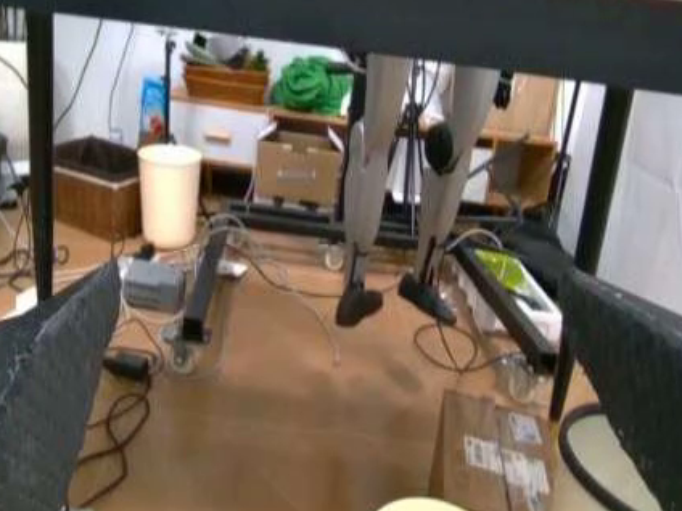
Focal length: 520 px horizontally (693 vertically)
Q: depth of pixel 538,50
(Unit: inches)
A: Around 13.0 inches.
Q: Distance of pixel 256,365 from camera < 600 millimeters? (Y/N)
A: N
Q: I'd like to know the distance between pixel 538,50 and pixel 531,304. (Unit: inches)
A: approx 68.7 inches
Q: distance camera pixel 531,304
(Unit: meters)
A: Somewhere near 1.964 meters.
